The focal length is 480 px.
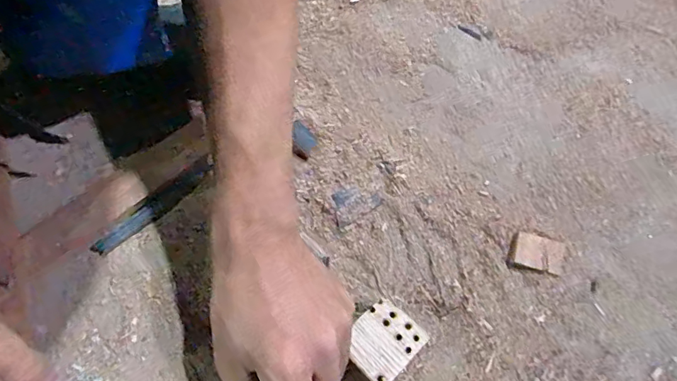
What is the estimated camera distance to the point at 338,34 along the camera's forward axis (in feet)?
1.523

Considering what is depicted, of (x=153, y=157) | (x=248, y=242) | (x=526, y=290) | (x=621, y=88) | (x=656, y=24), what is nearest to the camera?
(x=248, y=242)

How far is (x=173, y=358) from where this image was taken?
337mm

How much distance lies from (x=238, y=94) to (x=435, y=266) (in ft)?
0.633

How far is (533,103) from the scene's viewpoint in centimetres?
43.8

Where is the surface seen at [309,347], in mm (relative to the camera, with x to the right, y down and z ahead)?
(-15, 85, 259)

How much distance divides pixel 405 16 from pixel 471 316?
0.301 m

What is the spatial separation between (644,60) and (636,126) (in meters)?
0.087

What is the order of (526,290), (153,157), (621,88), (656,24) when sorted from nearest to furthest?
(526,290) < (153,157) < (621,88) < (656,24)

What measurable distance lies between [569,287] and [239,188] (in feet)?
0.821

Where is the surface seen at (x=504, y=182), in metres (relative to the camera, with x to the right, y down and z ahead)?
(0.138, -0.007, 0.397)

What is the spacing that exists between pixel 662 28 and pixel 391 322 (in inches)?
16.82

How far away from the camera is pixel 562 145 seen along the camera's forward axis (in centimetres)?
42.0

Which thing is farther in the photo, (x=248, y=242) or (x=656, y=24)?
(x=656, y=24)

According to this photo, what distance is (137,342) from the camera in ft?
1.120

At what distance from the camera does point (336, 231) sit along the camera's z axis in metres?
0.376

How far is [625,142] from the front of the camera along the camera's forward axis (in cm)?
41.8

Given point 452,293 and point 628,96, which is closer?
point 452,293

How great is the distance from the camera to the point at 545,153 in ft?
1.364

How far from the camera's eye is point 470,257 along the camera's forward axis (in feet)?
1.195

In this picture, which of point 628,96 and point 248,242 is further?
point 628,96

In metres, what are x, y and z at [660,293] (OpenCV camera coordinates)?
(0.242, 0.078, 0.359)

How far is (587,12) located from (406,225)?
1.050 ft
